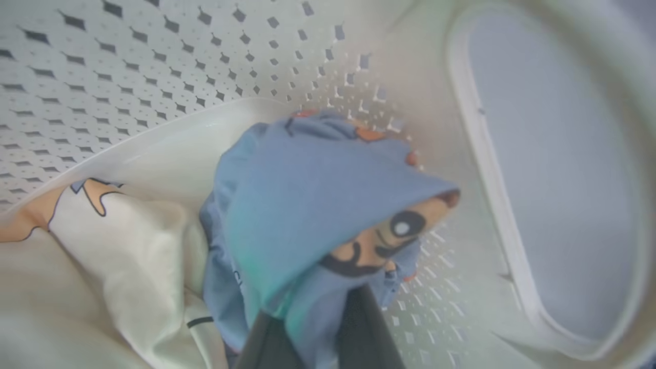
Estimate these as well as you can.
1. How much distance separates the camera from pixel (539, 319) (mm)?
211mm
